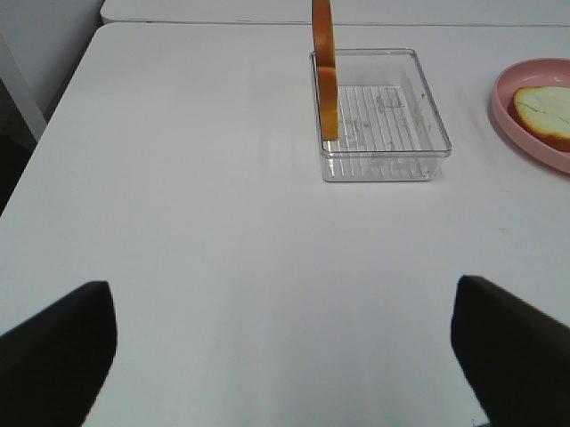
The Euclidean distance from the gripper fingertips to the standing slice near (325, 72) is 36.5 cm.
